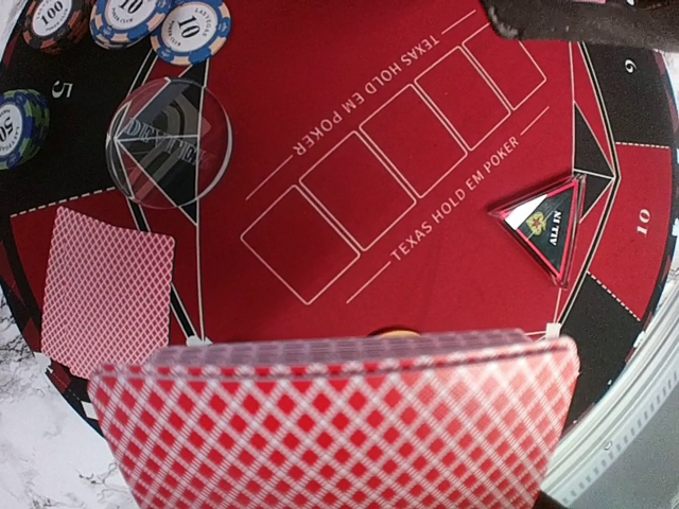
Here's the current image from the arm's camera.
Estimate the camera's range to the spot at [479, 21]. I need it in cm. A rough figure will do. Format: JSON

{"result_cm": 16}

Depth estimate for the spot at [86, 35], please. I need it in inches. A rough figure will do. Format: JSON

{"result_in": 5}

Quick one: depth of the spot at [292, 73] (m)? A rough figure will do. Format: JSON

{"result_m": 0.15}

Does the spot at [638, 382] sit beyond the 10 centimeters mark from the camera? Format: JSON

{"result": true}

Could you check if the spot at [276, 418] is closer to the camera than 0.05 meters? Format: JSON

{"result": true}

